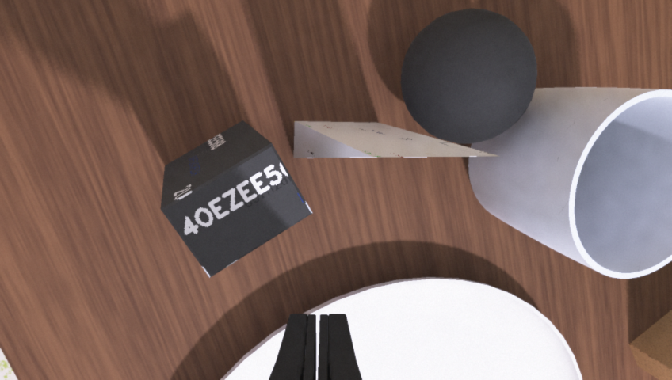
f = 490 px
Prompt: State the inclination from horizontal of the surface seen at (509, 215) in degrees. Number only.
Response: 87

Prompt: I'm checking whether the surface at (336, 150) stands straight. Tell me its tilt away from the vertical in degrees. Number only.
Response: 0

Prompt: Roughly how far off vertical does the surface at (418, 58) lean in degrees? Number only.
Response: 13

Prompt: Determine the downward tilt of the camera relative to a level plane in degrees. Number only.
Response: 68

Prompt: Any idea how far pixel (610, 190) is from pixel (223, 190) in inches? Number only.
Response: 8

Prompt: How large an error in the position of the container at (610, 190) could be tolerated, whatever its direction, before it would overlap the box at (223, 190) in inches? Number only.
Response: 4

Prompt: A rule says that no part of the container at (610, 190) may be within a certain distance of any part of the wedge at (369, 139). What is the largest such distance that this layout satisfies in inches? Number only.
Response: 2

